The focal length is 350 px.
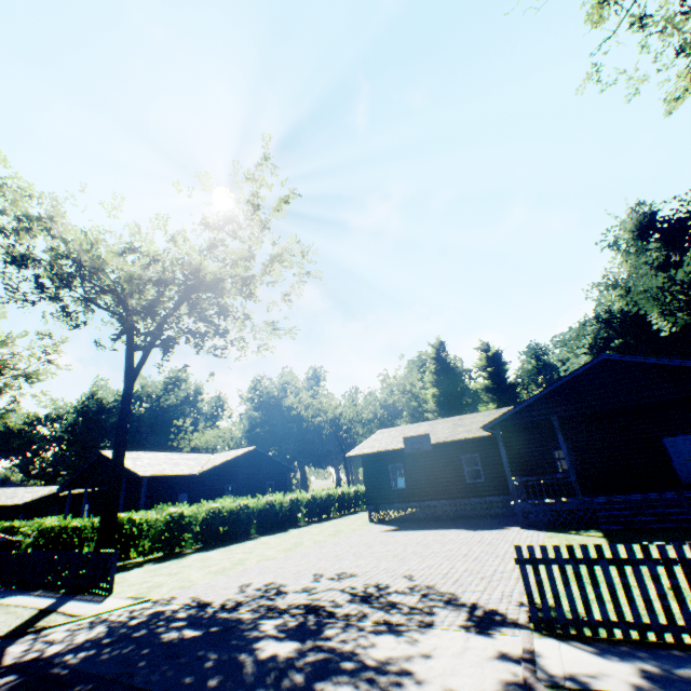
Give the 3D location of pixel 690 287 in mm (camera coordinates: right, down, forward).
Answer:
(23479, -3932, 23516)

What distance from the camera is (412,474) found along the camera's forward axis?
2302 cm

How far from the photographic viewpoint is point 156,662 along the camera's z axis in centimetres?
586

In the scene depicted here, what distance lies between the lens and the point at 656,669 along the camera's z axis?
4.18 m

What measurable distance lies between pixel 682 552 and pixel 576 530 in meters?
10.6

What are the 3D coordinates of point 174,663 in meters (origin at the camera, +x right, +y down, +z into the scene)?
(-2.84, 5.28, 5.73)

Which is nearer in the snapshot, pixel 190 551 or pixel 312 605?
pixel 312 605

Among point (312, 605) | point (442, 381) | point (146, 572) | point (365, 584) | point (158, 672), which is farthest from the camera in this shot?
point (442, 381)

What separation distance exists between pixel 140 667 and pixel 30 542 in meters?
12.8

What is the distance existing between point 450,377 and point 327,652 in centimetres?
5484

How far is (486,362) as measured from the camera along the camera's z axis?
59094mm

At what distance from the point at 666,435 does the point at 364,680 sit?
66.4 ft

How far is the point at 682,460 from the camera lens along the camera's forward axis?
55.1ft

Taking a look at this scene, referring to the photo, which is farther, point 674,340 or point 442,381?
point 442,381

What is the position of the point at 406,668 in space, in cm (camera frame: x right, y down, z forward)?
(85, 453, 484)

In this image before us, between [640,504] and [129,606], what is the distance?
17.4 m

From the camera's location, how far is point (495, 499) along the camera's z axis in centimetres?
2031

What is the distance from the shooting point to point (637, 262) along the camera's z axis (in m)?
29.7

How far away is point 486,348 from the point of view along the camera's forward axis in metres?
60.9

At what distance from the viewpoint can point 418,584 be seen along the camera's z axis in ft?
29.0

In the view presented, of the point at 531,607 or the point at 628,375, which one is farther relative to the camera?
the point at 628,375

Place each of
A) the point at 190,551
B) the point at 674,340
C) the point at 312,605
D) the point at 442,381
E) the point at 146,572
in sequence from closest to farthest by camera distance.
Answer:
the point at 312,605, the point at 146,572, the point at 190,551, the point at 674,340, the point at 442,381

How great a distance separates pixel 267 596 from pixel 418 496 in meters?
15.3
